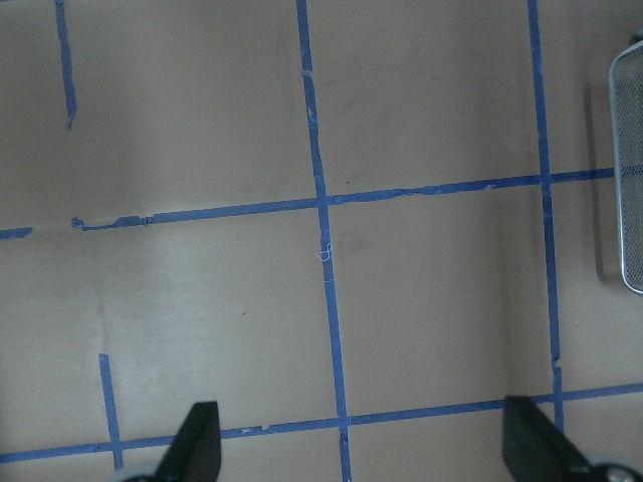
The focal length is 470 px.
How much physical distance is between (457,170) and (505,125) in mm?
68

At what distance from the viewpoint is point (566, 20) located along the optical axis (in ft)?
1.57

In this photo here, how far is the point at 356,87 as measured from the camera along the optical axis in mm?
478

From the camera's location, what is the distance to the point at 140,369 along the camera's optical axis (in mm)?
495

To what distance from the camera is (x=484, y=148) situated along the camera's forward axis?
48.7 cm

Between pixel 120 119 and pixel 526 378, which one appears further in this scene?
pixel 526 378

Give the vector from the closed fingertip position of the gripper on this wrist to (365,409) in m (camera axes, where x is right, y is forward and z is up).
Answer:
(0.033, 0.345, -0.124)

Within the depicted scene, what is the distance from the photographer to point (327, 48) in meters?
0.47

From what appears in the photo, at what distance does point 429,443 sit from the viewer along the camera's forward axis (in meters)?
0.51

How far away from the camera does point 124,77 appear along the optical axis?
0.47 metres

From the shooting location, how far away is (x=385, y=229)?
0.49 metres

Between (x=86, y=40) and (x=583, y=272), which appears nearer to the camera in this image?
(x=86, y=40)

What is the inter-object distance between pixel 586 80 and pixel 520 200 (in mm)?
140

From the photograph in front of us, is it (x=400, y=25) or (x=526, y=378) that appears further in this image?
(x=526, y=378)

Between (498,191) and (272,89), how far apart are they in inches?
10.13

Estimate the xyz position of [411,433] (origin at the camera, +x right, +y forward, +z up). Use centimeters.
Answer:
(9.5, 50.8, -20.9)

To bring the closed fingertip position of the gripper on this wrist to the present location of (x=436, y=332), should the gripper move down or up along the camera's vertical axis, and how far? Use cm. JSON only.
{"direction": "down", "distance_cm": 4.1}

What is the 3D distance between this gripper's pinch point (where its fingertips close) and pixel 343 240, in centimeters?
33.5

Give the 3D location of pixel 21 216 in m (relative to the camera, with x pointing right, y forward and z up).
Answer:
(-0.311, 0.479, 0.025)

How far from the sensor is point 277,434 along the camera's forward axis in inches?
19.85

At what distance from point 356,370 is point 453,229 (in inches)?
7.17

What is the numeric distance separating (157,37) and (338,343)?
36.5 centimetres

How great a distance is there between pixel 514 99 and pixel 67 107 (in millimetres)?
458

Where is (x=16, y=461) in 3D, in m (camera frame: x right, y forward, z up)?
(-0.331, 0.498, -0.238)

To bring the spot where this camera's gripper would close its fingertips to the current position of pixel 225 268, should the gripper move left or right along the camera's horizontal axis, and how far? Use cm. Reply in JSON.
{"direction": "left", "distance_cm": 11.4}
